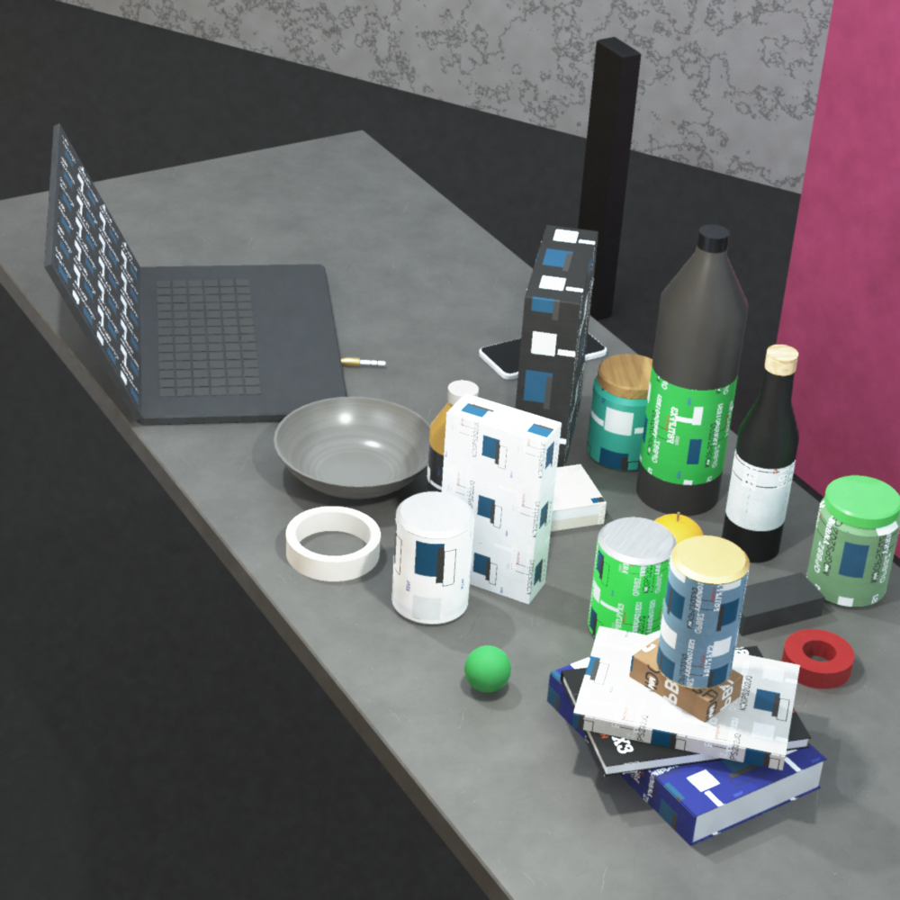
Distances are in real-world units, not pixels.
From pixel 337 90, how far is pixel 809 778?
11.423ft

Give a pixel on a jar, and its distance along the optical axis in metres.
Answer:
(855,541), 1.943 metres

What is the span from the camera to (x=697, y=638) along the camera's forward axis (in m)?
1.704

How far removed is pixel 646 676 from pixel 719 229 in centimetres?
47.4

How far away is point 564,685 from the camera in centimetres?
181.6

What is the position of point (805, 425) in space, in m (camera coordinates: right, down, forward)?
(0.635, -0.044, 3.596)

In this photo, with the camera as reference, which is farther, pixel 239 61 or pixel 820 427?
pixel 239 61

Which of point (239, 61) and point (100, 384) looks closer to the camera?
point (100, 384)

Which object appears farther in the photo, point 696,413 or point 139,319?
point 139,319

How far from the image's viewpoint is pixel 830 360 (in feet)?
11.452

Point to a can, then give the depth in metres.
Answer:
(432, 558), 1.885 metres

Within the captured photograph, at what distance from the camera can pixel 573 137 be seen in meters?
4.828

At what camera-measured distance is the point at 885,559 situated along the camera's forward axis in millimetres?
1963

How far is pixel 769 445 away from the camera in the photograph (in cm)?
197.0

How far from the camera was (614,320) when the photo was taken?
409.8cm

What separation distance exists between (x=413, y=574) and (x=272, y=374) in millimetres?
457

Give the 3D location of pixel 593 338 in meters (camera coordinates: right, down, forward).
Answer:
(0.170, -0.132, 2.390)

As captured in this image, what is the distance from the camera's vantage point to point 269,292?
2434 millimetres

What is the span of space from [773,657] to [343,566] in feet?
1.394
